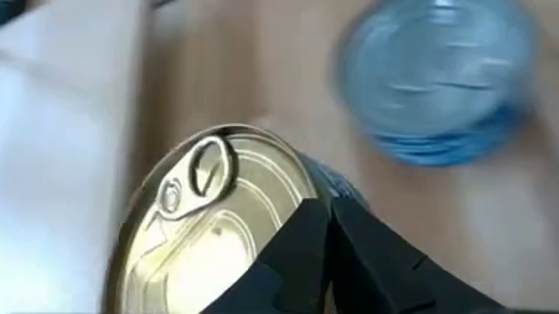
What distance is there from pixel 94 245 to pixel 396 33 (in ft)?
0.583

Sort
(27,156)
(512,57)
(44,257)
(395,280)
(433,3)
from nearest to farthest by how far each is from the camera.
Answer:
1. (395,280)
2. (512,57)
3. (433,3)
4. (44,257)
5. (27,156)

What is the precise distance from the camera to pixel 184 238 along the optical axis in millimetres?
152

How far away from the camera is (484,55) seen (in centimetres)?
18.9

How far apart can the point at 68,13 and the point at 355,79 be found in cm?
25.0

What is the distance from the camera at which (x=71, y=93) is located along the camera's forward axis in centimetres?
30.7

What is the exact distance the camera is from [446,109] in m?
0.189

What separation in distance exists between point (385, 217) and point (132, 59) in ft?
0.589

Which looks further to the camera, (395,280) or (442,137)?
(442,137)

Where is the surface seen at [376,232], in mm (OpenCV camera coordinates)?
(17, 13, 85)

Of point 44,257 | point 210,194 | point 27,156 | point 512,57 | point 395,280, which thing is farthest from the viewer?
point 27,156

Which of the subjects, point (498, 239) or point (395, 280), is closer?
point (395, 280)

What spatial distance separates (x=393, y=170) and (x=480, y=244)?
0.167ft

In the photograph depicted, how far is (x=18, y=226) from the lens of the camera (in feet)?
0.893

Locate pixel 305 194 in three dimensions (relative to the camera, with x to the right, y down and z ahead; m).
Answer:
(0.007, 0.010, 0.128)

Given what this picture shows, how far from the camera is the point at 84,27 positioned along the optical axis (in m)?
0.337

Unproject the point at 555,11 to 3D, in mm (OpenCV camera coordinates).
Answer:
(131, -69, 219)

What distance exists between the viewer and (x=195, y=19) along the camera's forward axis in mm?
354

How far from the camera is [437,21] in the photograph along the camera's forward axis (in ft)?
0.682

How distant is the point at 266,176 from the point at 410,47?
109mm

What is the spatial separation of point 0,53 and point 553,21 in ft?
1.283

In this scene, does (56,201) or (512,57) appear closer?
(512,57)

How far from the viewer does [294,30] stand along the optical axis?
0.981ft
